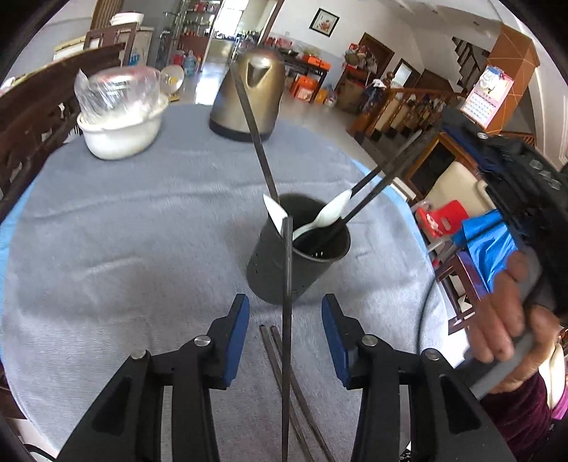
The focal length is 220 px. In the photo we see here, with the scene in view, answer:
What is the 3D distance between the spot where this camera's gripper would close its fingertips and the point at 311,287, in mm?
148

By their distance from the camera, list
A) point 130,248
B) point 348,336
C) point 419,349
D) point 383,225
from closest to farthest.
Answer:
1. point 348,336
2. point 130,248
3. point 419,349
4. point 383,225

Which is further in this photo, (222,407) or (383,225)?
(383,225)

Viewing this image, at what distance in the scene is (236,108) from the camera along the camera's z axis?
0.374 meters

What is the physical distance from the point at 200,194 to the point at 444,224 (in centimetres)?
175.8

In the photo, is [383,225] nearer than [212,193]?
No

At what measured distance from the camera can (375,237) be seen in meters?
0.388

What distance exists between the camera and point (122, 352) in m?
0.146

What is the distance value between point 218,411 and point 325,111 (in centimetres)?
401.0

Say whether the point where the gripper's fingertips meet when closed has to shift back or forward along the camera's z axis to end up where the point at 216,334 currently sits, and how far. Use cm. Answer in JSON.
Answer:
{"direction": "back", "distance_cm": 4.7}

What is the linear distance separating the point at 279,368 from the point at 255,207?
0.738ft

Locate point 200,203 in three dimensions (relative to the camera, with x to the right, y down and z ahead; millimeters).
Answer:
(-117, -58, 291)

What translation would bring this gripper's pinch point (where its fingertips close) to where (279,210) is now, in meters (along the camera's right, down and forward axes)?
(-0.003, -0.060, 0.029)

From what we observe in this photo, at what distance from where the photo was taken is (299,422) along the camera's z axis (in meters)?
0.165

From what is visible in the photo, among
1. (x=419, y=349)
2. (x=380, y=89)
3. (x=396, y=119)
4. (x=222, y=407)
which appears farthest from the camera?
(x=396, y=119)

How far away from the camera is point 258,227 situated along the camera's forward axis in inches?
11.88

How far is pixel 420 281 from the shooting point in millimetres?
358

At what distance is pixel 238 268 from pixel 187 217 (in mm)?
98

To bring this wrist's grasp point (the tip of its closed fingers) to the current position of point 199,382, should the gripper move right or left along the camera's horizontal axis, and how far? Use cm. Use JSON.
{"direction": "left", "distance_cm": 2.6}

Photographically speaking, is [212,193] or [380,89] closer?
[212,193]

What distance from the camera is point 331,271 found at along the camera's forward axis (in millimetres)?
303

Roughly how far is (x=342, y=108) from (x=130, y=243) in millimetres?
4903

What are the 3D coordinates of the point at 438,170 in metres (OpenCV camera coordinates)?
(1.589, -0.754, 1.727)

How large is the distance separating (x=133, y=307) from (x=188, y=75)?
3880mm

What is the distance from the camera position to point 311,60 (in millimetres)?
2683

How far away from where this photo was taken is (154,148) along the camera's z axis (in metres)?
0.328

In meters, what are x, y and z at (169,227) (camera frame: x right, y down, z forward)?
(-0.143, -0.021, 0.249)
